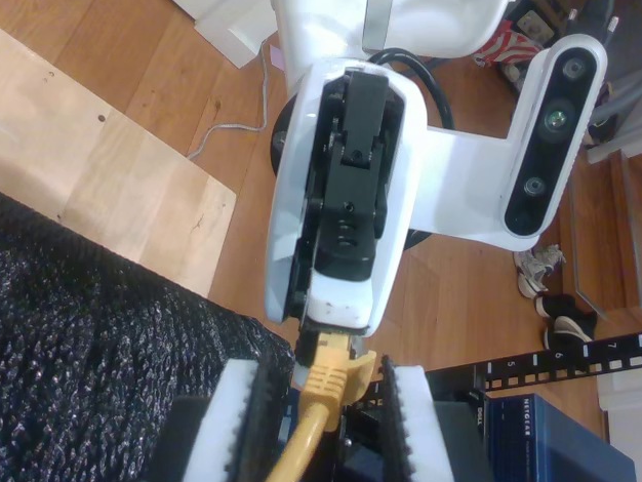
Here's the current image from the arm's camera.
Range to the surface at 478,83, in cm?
The camera is separated from the surface at 478,83 by 344.4cm.
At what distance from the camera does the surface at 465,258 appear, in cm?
In this image, the depth of the surface at 465,258 is roughly 270.9cm.
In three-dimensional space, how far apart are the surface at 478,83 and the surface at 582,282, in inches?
The surface at 478,83 and the surface at 582,282 are 48.0in apart.
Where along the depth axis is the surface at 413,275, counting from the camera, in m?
The surface at 413,275 has a depth from the camera of 2.401m.
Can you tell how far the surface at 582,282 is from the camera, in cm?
From the viewpoint of this photo, the surface at 582,282 is 298.6cm away.
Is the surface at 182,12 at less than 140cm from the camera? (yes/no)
no
